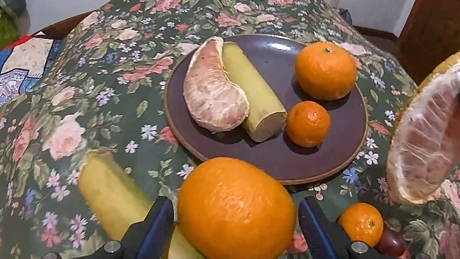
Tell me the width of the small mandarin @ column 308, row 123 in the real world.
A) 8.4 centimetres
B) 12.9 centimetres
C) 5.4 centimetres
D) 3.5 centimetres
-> D
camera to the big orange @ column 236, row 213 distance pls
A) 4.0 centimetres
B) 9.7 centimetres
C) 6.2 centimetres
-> B
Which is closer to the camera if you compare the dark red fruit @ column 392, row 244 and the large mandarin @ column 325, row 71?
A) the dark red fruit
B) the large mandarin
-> A
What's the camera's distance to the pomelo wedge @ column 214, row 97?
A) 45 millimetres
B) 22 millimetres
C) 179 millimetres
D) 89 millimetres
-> C
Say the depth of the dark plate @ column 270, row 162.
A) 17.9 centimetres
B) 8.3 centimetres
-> A
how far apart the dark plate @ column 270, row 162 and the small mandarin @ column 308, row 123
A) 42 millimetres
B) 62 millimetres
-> A
